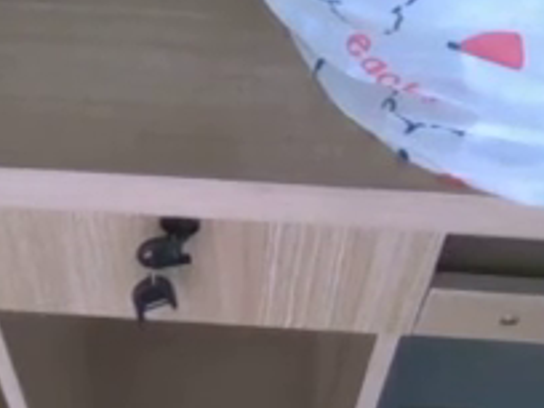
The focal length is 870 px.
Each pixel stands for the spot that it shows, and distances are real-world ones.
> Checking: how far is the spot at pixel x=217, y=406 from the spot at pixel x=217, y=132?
0.592 m
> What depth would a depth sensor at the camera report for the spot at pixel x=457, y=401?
1.193 m
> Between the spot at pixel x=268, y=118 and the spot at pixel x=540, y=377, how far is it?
0.879 m
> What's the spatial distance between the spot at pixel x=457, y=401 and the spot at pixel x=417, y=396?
0.054 m
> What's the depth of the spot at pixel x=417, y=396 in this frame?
1.191 m
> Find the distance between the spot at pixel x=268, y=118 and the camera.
0.479 m
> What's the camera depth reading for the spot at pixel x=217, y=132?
0.469 m
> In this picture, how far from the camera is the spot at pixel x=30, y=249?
0.501 m
